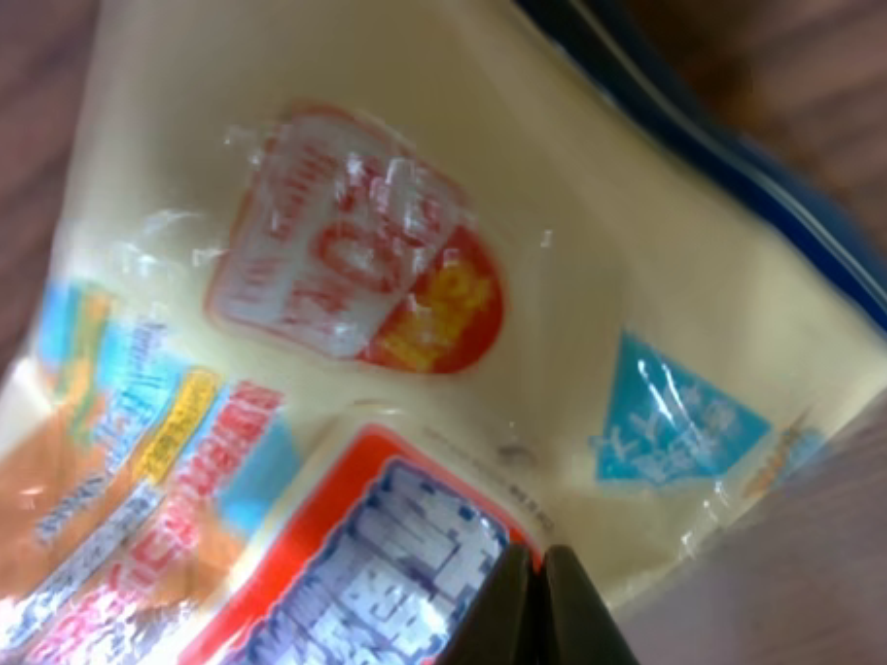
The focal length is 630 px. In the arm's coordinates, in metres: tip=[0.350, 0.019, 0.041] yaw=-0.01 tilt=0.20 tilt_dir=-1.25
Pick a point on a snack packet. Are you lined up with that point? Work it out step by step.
Snack packet: at (460, 314)
Going straight down, the gripper lands at: (522, 401)
Error right in the picture ≈ -0.012 m
Error up in the picture ≈ 0.020 m
Picture right, in the arm's axes = (cos(yaw), sin(yaw)) = (cos(-0.01), sin(-0.01)) = (1.000, -0.010)
Picture up, in the arm's axes = (-sin(yaw), cos(yaw)) = (0.010, 1.000)
Move = error right × picture right + error up × picture up = -0.012 × (1.000, -0.010) + 0.020 × (0.010, 1.000) = (-0.012, 0.020) m
Target = tip + move = (0.350, 0.019) + (-0.012, 0.020) = (0.338, 0.039) m
Length of the move = √((-0.012)² + 0.020²) = 0.023 m
Lined up (within 0.02 m)? 0.023 ≥ 0.02, so no
